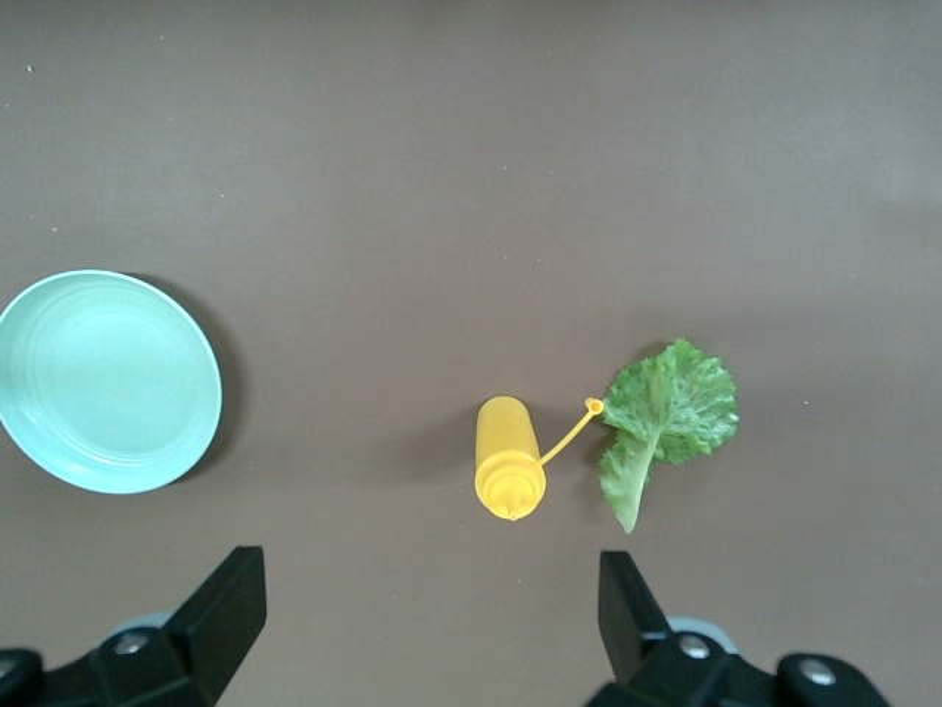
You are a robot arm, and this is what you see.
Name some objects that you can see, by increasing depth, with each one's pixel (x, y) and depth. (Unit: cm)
- yellow squeeze bottle: [511, 477], 36.9 cm
- green lettuce leaf: [676, 405], 49.7 cm
- light blue plate: [108, 383], 50.6 cm

